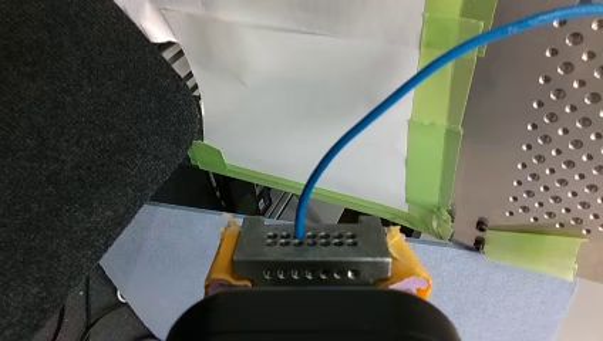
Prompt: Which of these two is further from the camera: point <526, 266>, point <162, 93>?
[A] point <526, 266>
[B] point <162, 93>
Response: [B] point <162, 93>

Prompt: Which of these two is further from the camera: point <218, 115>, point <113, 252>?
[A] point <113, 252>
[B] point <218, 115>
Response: [A] point <113, 252>

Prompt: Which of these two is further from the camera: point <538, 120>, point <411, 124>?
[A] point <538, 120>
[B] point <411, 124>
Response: [B] point <411, 124>

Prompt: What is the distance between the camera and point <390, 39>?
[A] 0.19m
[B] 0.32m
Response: [B] 0.32m

